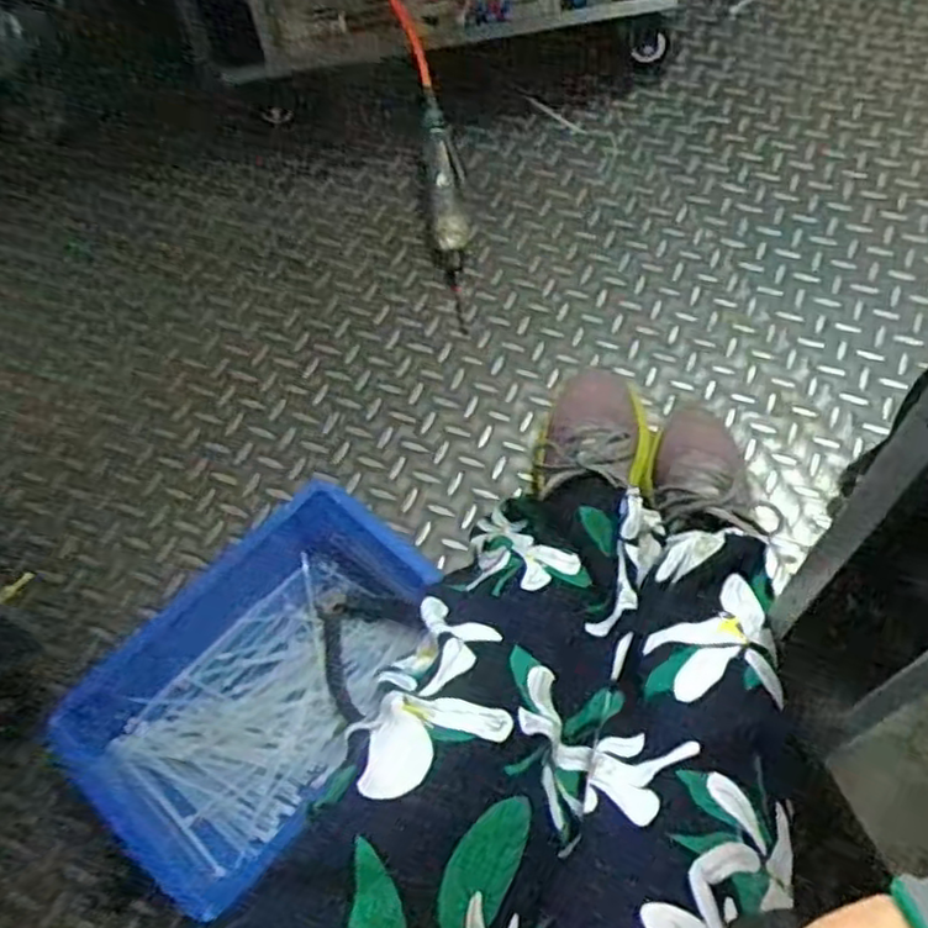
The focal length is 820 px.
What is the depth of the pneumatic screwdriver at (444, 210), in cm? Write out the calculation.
Edges: (425, 88), (467, 331)
Actual span across the view ≈ 29.5 cm
Span in the image = √((467 - 425)² + (331 - 88)²) = 247 px
Distance from the camera = focal length · actual span / span in the image = 820 · 29.5 / 247 = 97.9 cm
